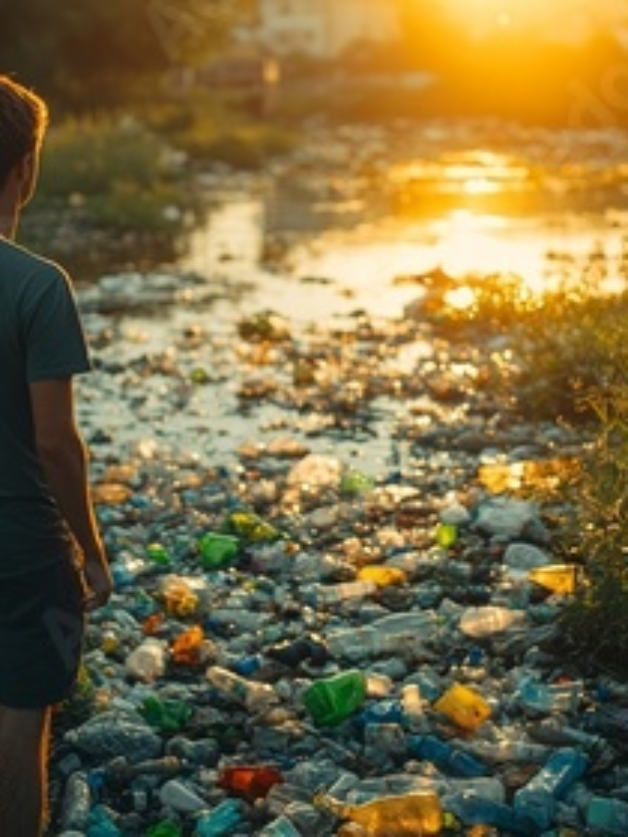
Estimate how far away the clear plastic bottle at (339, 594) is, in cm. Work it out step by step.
Endpoints: (303, 595), (376, 589)
Physical size: about 25.4 cm
Size in pixels = sqrt((376 - 303)^2 + (595 - 589)^2) = 73 px
Focal length: about 1250 px
Distance = focal length * physical size / size in pixels = 1250 * 25.4 / 73 = 434.9 cm
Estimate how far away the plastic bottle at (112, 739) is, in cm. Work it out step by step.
Endpoints: (63, 737), (161, 739)
Physical size: about 26.5 cm
Size in pixels = sqrt((161 - 63)^2 + (739 - 737)^2) = 98 px
Distance = focal length * physical size / size in pixels = 1250 * 26.5 / 98 = 338.0 cm
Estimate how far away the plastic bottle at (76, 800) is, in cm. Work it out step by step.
Endpoints: (78, 771), (75, 830)
Physical size: about 14.8 cm
Size in pixels = sqrt((78 - 75)^2 + (830 - 771)^2) = 59 px
Distance = focal length * physical size / size in pixels = 1250 * 14.8 / 59 = 313.6 cm
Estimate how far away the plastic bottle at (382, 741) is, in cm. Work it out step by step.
Endpoints: (363, 740), (406, 740)
Physical size: about 11.6 cm
Size in pixels = 406 - 363 = 43 px
Distance = focal length * physical size / size in pixels = 1250 * 11.6 / 43 = 337.2 cm
